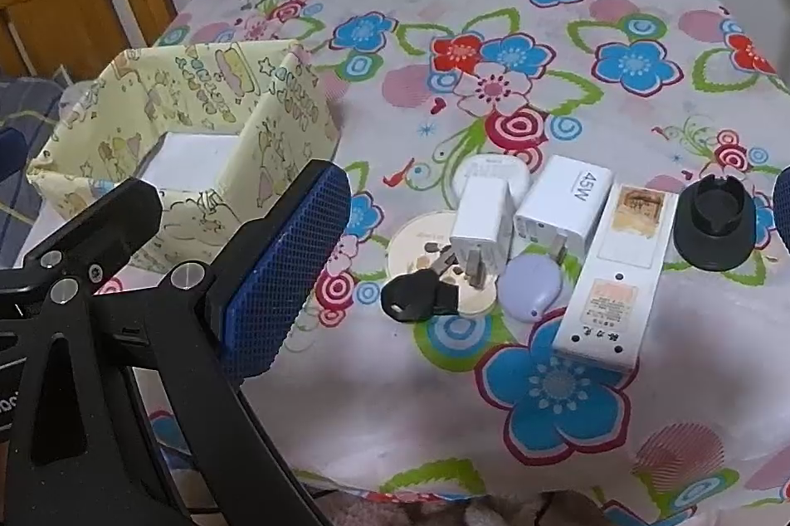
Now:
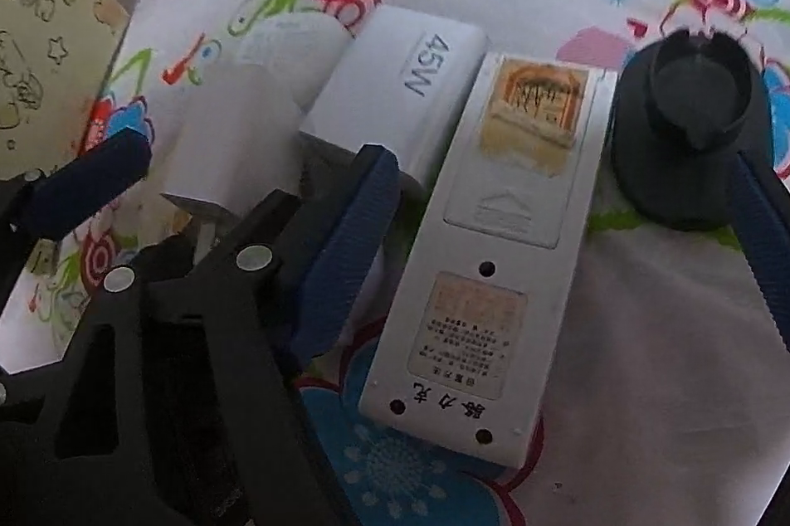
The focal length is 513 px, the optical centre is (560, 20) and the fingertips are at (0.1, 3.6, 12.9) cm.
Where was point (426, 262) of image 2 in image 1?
[588, 274]
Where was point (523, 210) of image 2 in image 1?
[635, 252]
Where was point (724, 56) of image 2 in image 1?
[732, 189]
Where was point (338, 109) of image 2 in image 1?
[540, 205]
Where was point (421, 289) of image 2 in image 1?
[586, 286]
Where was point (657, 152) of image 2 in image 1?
[695, 234]
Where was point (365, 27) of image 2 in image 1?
[546, 165]
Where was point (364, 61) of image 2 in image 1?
[550, 182]
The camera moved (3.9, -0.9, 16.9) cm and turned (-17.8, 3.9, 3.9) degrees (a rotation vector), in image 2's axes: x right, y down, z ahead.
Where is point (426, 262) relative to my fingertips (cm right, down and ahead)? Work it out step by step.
Match in image 1: (588, 274)
Lens distortion: too large to triangulate
Depth by eye ≈ 12.1 cm
Right of the camera ≈ -3.5 cm
Down from the camera ≈ 6.4 cm
Offset = (right, down, depth) − fingertips = (-3.5, 6.4, 12.1) − (0.1, 3.6, 12.9) = (-3.6, 2.8, -0.8) cm
Between the fingers? no
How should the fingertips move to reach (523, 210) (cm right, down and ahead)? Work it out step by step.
Match in image 1: (635, 252)
Lens distortion: too large to triangulate
Depth by eye ≈ 13.0 cm
Right of the camera ≈ -1.0 cm
Down from the camera ≈ 5.1 cm
Offset = (right, down, depth) − fingertips = (-1.0, 5.1, 13.0) − (0.1, 3.6, 12.9) = (-1.1, 1.5, 0.1) cm
Between the fingers? maybe
